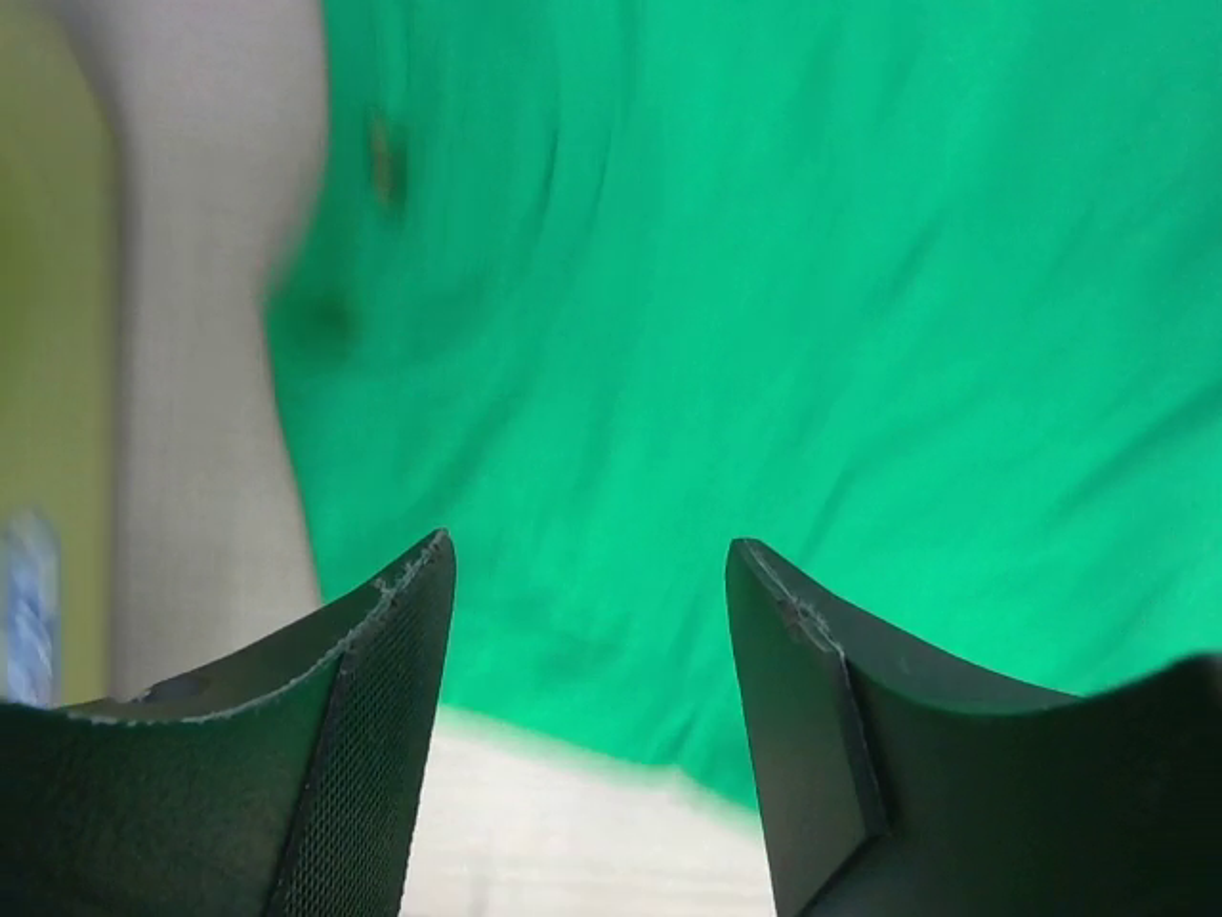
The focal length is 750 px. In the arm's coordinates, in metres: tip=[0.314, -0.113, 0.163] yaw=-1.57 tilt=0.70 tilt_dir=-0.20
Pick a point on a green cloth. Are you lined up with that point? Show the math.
Green cloth: at (842, 281)
Spot straight below the gripper: (538, 437)
Error right in the image ≈ 0.119 m
Error up in the image ≈ 0.059 m
Image right, in the arm's axes = (cos(yaw), sin(yaw)) = (cos(-1.57), sin(-1.57)) = (0.001, -1.000)
Image up, in the arm's axes = (-sin(yaw), cos(yaw)) = (1.000, 0.001)
Move = error right × image right + error up × image up = 0.119 × (0.001, -1.000) + 0.059 × (1.000, 0.001) = (0.059, -0.119) m
Target = tip + move = (0.314, -0.113) + (0.059, -0.119) = (0.373, -0.232) m
Length of the move = √(0.059² + (-0.119)²) = 0.133 m
Lined up (within 0.02 m)? 0.133 ≥ 0.02, so no
